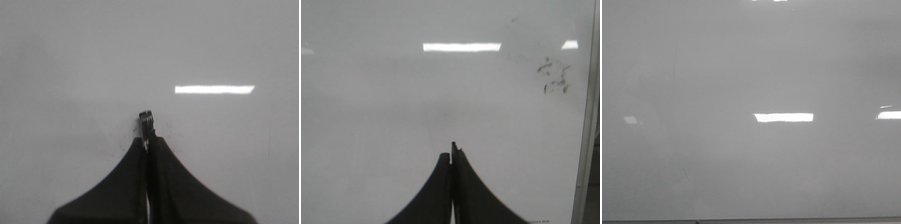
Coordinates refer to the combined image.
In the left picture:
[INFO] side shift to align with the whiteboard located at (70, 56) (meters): left 0.13
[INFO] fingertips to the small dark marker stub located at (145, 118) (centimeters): 26
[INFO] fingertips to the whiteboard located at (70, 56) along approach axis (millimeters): 291
